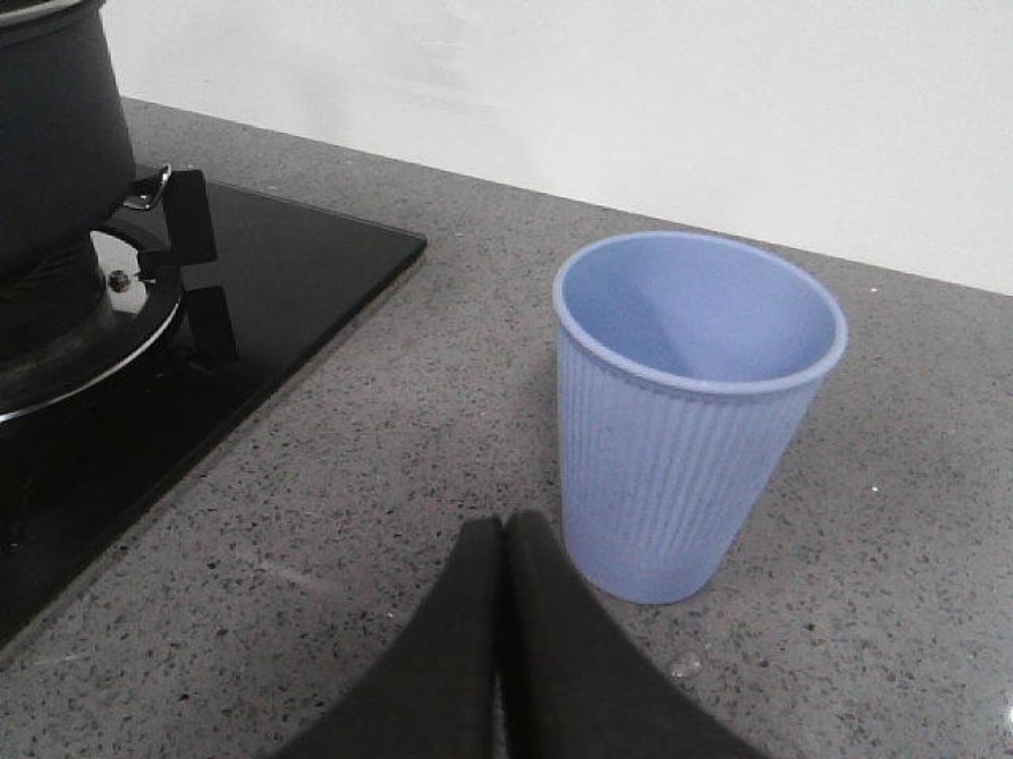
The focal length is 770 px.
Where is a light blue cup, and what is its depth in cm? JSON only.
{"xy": [701, 343], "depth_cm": 27.1}
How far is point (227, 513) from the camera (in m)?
0.292
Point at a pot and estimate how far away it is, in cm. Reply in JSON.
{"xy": [65, 141], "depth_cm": 29.6}
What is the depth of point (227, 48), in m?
0.559
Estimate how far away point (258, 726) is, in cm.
22.9
